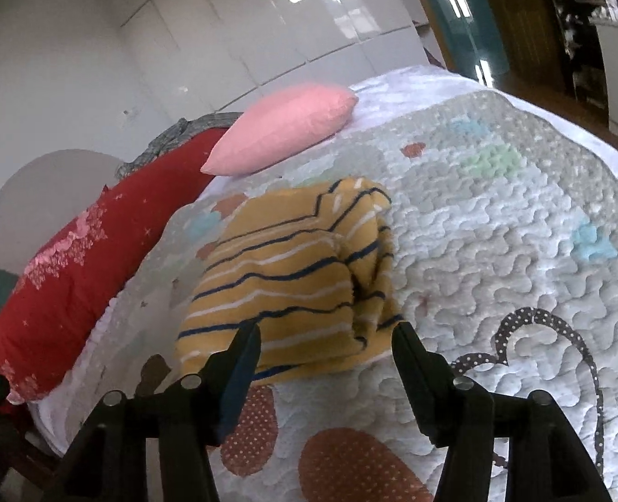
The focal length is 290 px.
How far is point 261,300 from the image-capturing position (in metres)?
0.209

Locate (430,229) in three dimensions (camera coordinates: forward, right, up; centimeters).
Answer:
(25.8, 11.7, 2.1)

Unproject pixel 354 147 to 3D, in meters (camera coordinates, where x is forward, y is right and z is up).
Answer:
(0.506, 0.085, 0.196)

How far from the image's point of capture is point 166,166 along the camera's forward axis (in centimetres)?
79.9

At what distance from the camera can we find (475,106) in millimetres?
418

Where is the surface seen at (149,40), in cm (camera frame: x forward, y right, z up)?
(157.7, -133.8, 171.6)

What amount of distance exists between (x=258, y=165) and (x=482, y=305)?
61.2 cm

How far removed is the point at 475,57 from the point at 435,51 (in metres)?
0.732

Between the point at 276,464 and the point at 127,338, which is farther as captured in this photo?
the point at 127,338

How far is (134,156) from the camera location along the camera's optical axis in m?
1.710

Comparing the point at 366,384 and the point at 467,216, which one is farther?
the point at 467,216

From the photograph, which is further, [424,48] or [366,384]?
[424,48]

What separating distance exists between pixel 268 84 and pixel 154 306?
1.957 metres

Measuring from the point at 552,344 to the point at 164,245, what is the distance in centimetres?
71.7

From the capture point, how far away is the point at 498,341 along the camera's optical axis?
5.79 inches

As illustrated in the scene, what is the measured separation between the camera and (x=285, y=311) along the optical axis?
0.191 meters

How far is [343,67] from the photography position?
5.714ft

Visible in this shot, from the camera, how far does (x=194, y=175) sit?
87.6cm

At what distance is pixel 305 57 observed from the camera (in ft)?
5.631

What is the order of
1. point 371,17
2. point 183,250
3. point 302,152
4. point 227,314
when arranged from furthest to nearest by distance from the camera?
point 371,17 > point 302,152 > point 183,250 > point 227,314

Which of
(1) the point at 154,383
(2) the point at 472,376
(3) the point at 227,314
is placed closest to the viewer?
(2) the point at 472,376

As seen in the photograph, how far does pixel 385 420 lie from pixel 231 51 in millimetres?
2310

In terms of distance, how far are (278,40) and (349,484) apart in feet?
7.404
